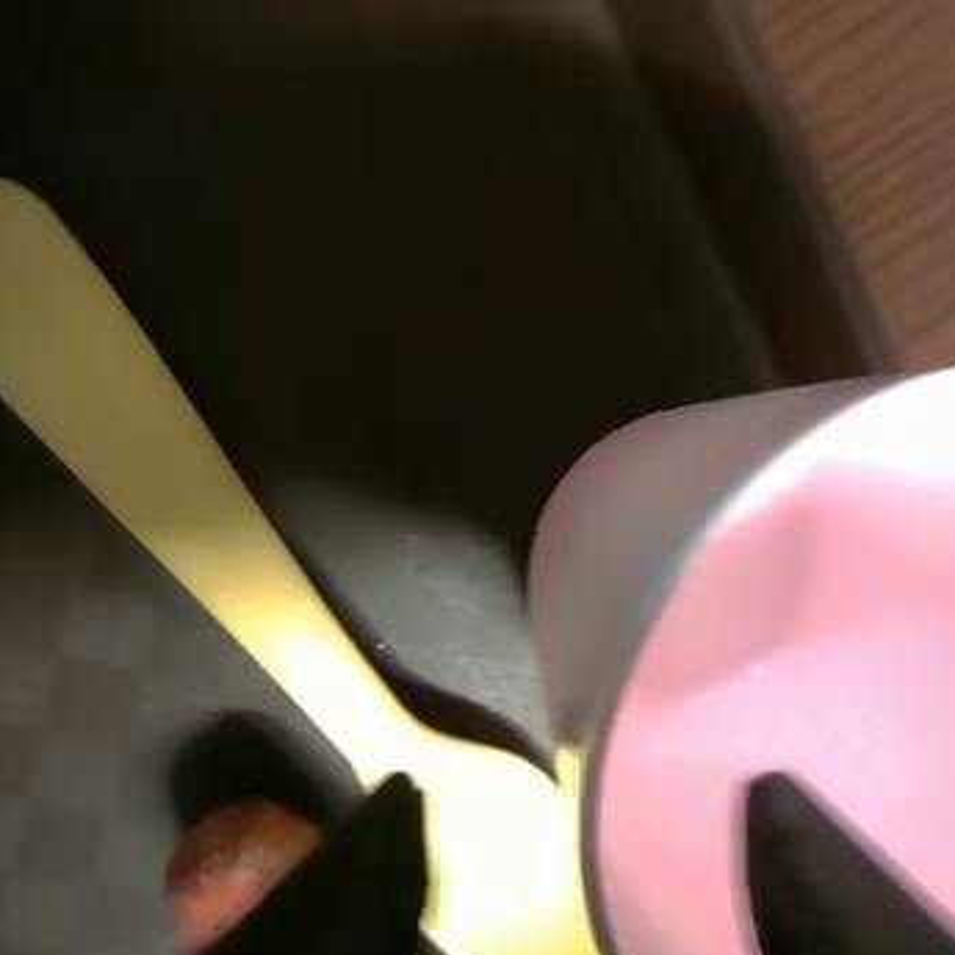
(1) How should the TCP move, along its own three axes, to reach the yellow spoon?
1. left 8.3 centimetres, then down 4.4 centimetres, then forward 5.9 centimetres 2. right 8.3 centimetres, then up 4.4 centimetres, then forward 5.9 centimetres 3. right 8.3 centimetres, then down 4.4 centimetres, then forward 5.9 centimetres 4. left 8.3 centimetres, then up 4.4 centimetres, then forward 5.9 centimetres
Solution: 4
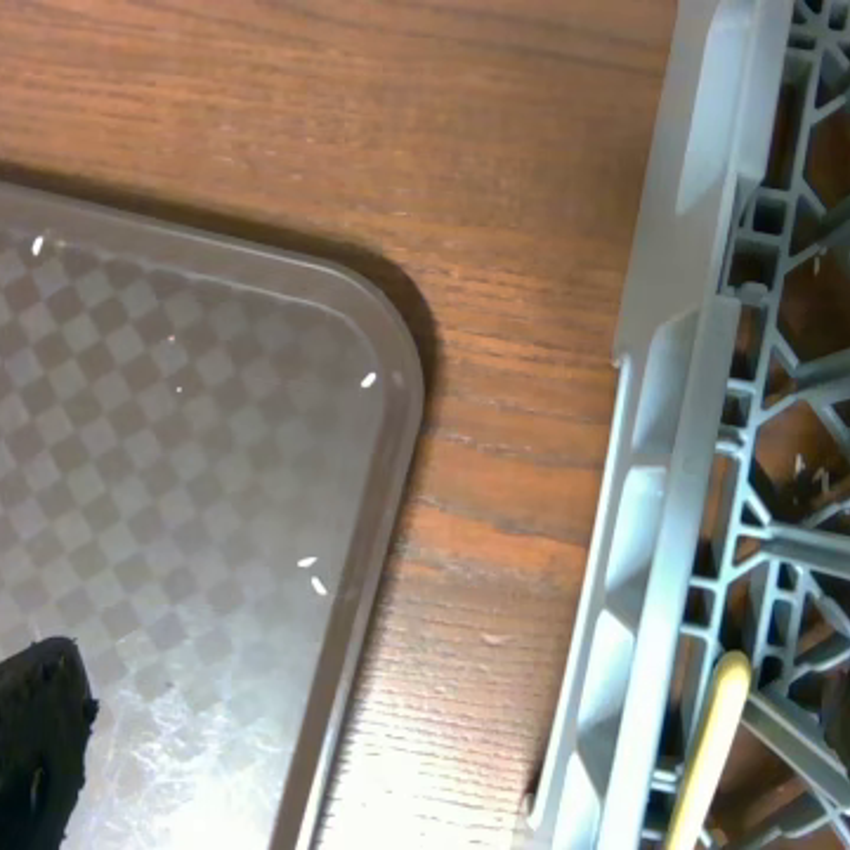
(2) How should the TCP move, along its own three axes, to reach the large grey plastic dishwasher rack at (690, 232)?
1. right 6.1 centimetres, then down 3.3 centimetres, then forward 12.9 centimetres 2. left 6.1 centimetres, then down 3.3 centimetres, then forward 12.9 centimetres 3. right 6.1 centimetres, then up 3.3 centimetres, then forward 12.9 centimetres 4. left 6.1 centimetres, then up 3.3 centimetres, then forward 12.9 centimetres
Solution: 3
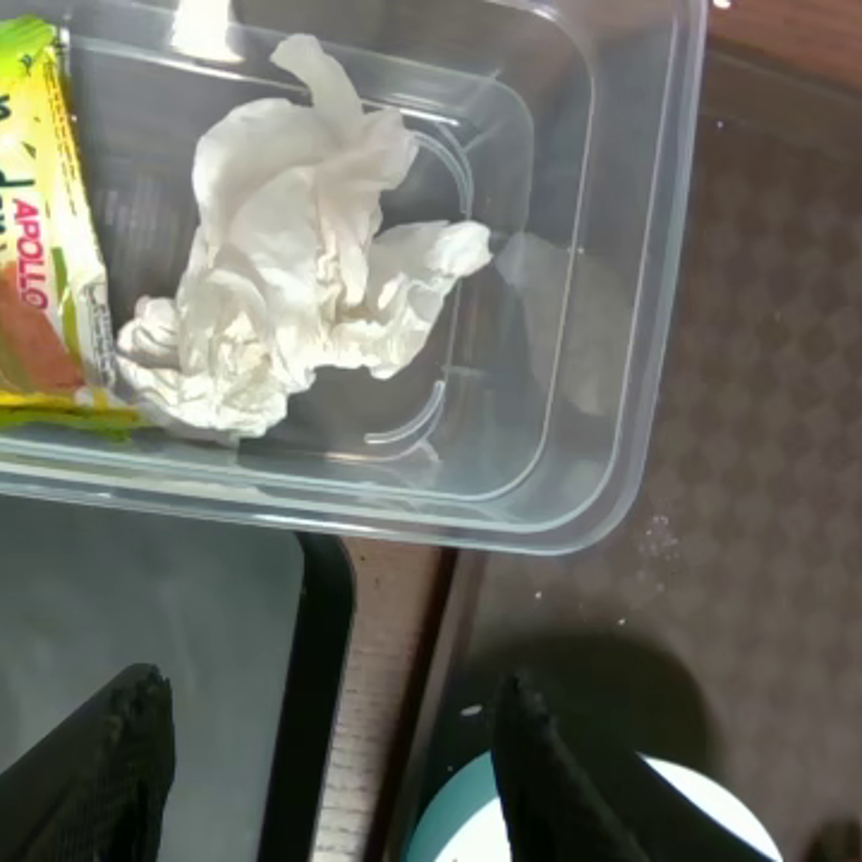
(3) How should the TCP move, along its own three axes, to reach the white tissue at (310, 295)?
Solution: Left 0.5 centimetres, then up 1.5 centimetres, then forward 12.8 centimetres.
